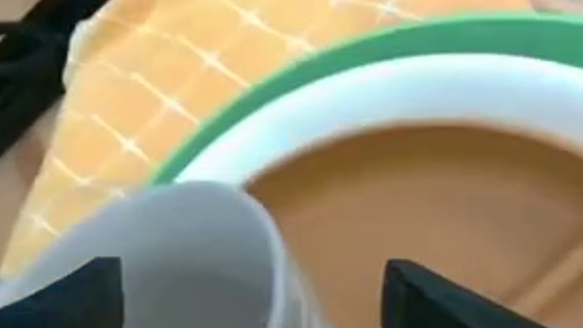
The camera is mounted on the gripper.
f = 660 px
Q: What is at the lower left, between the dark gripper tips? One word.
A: Cup
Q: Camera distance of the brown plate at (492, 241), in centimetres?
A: about 22.1 centimeters
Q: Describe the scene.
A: A close-up, slightly blurry view shows a brown round dish resting in a white one, with a green rim around the outside. A pale grey-white cup is in front at the lower left, and a yellow-orange cloth with white lines lies behind. Dark gripper fingers show at the bottom edge.
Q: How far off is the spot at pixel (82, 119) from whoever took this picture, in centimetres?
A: about 36.3 centimeters
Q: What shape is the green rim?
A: The green rim is curved, like part of a circle.
